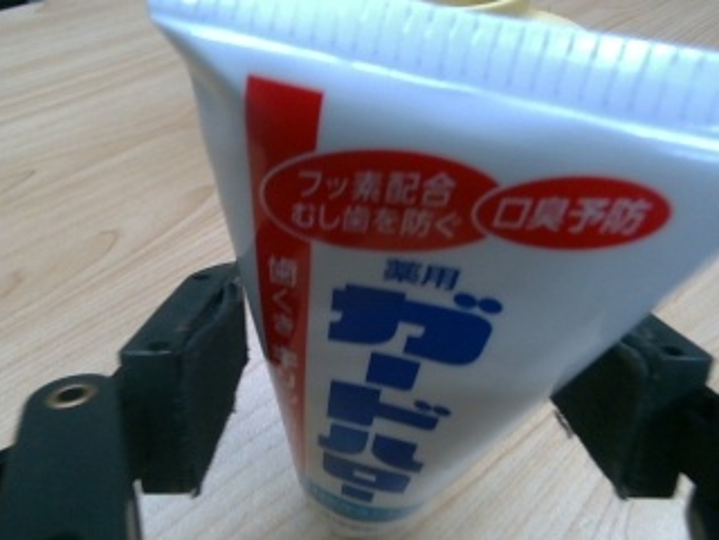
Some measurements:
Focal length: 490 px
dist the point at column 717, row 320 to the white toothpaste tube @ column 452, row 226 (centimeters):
22.9
